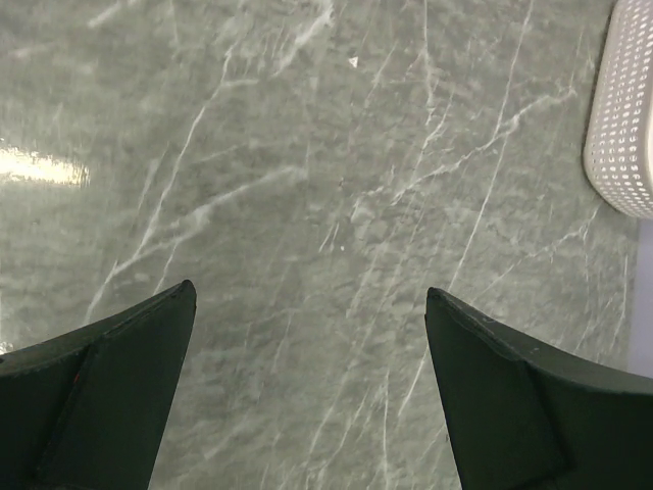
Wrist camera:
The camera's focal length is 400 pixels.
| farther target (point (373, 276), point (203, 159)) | Point (373, 276). |
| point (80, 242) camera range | 0.239 metres. |
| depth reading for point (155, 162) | 0.260 metres. |
